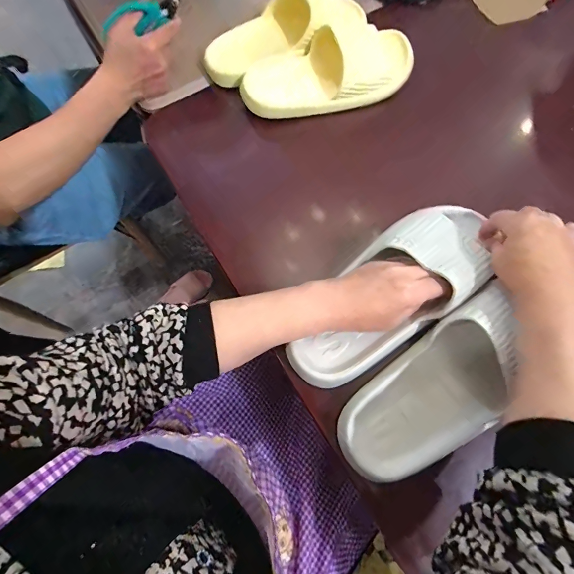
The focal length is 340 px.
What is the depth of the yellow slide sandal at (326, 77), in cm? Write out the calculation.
Opposite edges: (240, 88), (414, 53)
Real span ≈ 25.4 cm
Apparent span = √((414 − 240)² + (88 − 53)²) = 177 px
Distance from the camera = focal length × real span ÷ apparent span = 340 × 25.4 ÷ 177 = 48.8 cm
